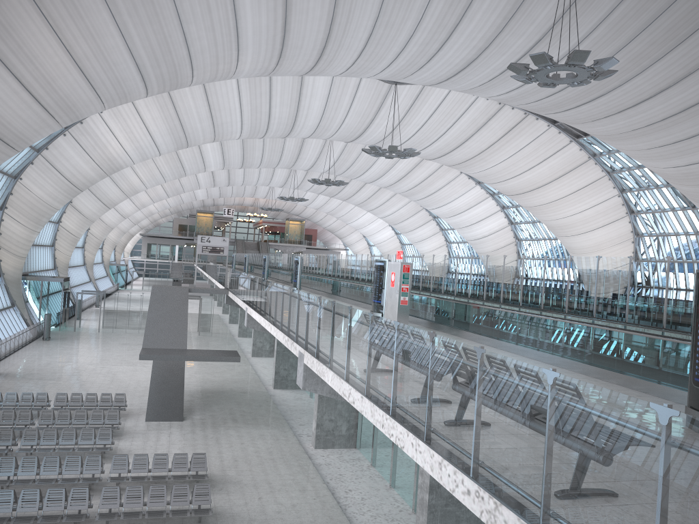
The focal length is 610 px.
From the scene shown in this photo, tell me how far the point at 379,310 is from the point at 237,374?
18.1 m

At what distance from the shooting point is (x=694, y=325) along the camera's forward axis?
23.6 feet

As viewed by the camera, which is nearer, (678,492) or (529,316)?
(678,492)

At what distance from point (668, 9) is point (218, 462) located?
25901 mm

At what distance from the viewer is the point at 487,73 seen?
31138mm

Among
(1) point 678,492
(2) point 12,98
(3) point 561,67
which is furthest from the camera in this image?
(2) point 12,98

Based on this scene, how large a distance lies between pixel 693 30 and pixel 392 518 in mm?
24821

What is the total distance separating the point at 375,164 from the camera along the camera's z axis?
211 feet

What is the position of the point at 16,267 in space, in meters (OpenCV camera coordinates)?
(-23.20, 0.36, 42.12)

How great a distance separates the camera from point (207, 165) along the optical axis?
6222 cm

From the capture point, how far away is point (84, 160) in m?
40.7

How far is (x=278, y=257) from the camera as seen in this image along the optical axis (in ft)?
180

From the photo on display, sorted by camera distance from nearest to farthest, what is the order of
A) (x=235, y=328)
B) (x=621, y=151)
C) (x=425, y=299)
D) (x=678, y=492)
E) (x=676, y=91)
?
(x=678, y=492) → (x=425, y=299) → (x=676, y=91) → (x=621, y=151) → (x=235, y=328)

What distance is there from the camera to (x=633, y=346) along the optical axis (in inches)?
382

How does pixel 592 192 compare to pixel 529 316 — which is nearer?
pixel 529 316

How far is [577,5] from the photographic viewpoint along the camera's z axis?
2606cm

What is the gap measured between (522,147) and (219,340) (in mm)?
28166

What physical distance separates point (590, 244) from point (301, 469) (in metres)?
42.0

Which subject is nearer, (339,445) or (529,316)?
(529,316)

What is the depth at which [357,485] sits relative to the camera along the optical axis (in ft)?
60.8

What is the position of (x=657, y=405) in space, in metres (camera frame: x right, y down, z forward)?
(1.56, 0.73, 3.06)

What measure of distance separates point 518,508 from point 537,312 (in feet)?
35.6

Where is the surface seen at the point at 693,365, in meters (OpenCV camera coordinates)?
(4.06, 1.22, 7.14)
